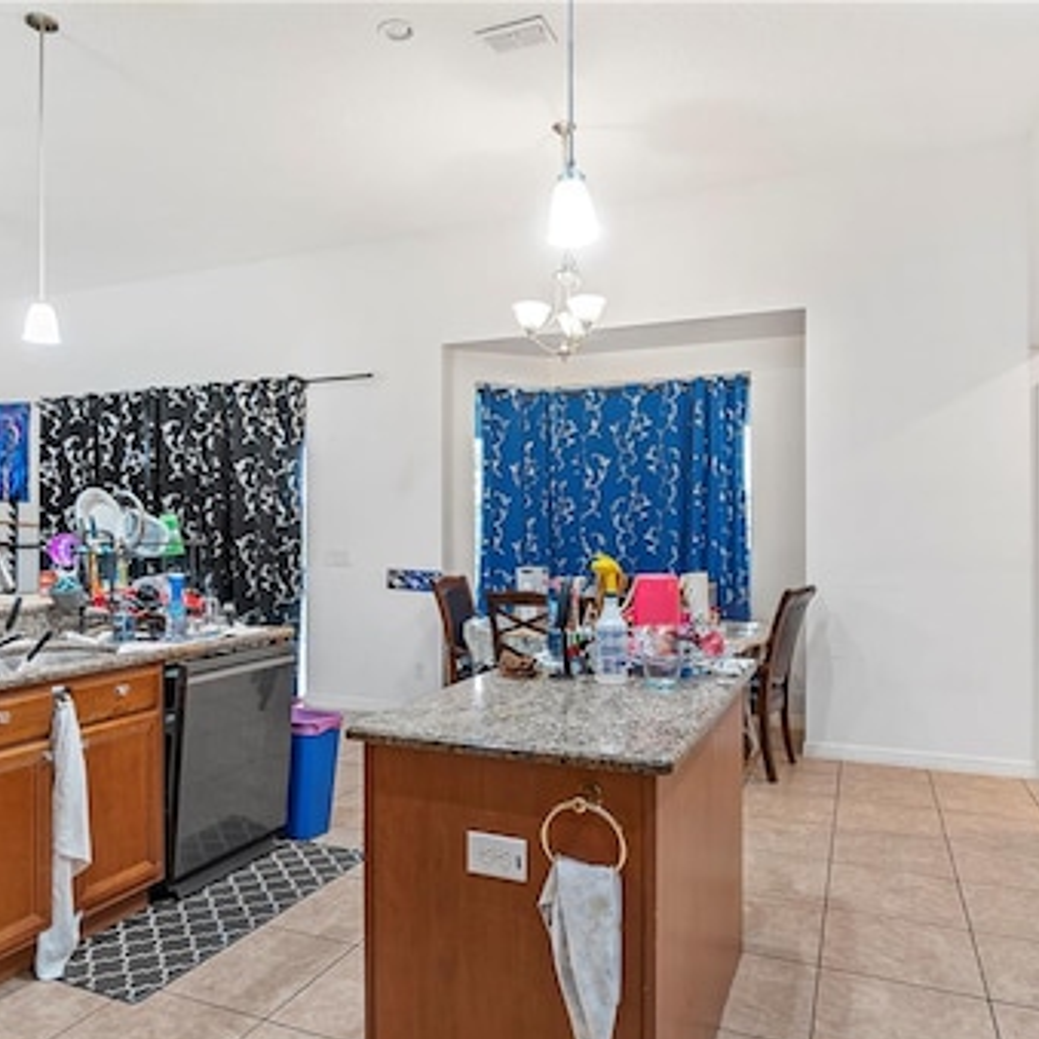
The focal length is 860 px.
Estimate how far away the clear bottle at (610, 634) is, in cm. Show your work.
Edges: (610, 596), (610, 682)
Physical size ≈ 22.0 cm
Apparent size = 682 - 596 = 86 px
Distance = focal length · physical size / apparent size = 860 · 22.0 / 86 = 220.0 cm
